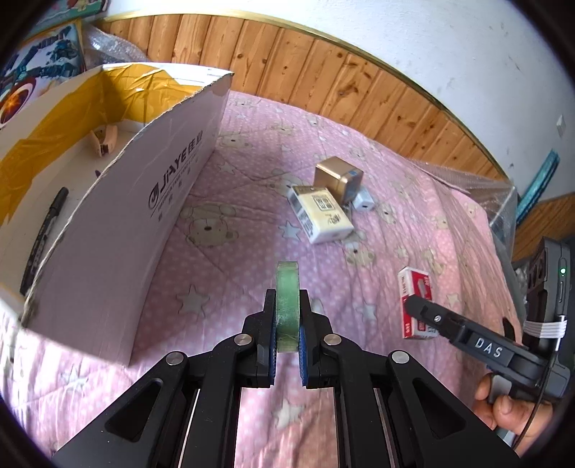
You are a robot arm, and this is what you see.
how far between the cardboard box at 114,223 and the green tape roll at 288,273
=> I'd say 8.8 centimetres.
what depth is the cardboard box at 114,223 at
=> About 8.2 centimetres.
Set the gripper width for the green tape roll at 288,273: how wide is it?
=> Something like 1.0 centimetres.
